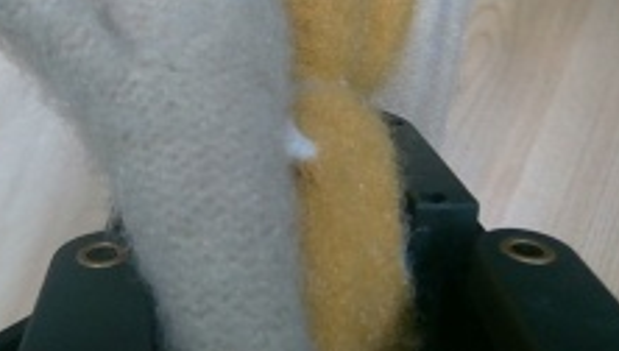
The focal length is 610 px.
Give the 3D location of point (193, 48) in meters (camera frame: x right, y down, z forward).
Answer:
(-0.014, -0.015, 0.070)

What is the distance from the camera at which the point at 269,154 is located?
0.070 meters

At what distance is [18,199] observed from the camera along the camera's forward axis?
0.663 ft

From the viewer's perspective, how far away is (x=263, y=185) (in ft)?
0.226

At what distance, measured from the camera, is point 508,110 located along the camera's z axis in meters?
0.247

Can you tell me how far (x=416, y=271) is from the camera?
0.080 meters

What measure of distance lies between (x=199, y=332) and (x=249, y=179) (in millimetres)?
18

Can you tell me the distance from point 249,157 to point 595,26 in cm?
23.9

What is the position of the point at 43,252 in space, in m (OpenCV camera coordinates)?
(-0.092, 0.026, 0.199)

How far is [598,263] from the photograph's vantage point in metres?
0.237

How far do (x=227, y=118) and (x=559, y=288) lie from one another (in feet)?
0.138

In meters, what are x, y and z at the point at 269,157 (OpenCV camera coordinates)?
(-0.005, -0.002, 0.070)

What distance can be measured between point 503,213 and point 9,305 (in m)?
0.180

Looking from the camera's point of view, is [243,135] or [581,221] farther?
[581,221]

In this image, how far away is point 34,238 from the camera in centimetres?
20.0

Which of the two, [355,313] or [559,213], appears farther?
[559,213]

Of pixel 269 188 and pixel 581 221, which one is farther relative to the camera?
pixel 581 221

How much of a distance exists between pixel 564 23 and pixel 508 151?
6.4 cm

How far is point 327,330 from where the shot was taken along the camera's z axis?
6.9cm

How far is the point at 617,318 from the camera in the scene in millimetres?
66
